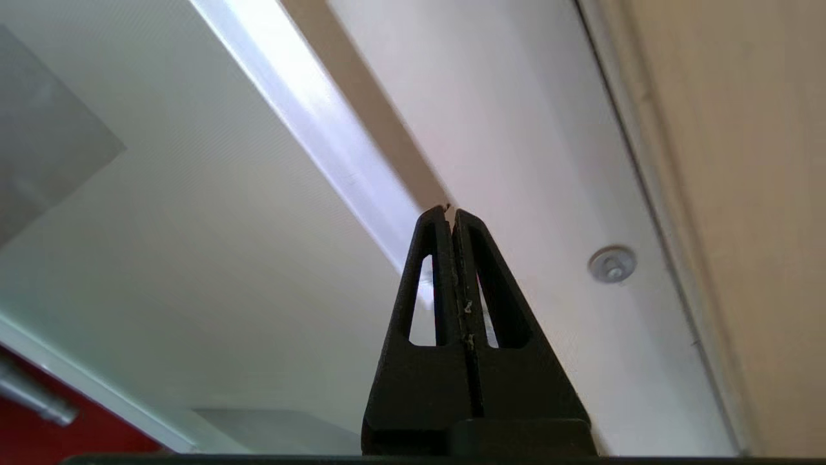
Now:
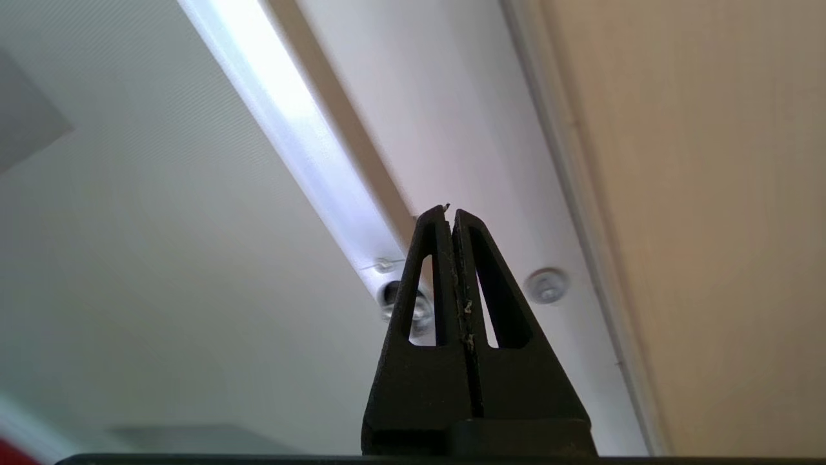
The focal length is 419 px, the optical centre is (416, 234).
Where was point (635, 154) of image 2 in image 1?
[719, 125]
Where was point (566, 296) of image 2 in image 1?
[634, 275]
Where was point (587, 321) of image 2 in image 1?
[658, 301]
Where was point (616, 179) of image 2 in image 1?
[696, 155]
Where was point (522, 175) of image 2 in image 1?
[583, 150]
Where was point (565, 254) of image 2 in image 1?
[634, 233]
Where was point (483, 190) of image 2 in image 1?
[541, 168]
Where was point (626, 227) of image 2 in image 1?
[707, 206]
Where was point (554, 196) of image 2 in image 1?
[620, 169]
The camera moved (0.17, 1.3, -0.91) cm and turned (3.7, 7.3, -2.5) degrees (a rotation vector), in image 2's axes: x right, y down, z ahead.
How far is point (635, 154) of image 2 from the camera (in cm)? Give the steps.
Same point in image 1: (719, 125)
Lens distortion: small
Without the rotation = (719, 125) rotated by (-3.7, -7.3, 2.5) degrees = (644, 172)
Disparity in y = 172 - 154 = 18 px
Pixels from centre = 172 - 234 = -62 px
Depth = (focal length × move down - pixels from centre × move ahead) / disparity = (419 × 1.3 - (-62) × (-0.91)) / 18 = (544.7 - 56.42) / 18 = 488.28 / 18 = 27.1 cm
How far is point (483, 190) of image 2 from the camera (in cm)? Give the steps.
Same point in image 1: (541, 168)
Lens distortion: small
Without the rotation = (541, 168) rotated by (-3.7, -7.3, 2.5) degrees = (486, 201)
Disparity in y = 201 - 190 = 11 px
Pixels from centre = 201 - 234 = -33 px
Depth = (focal length × move down - pixels from centre × move ahead) / disparity = (419 × 1.3 - (-33) × (-0.91)) / 11 = (544.7 - 30.03) / 11 = 514.67 / 11 = 46.8 cm
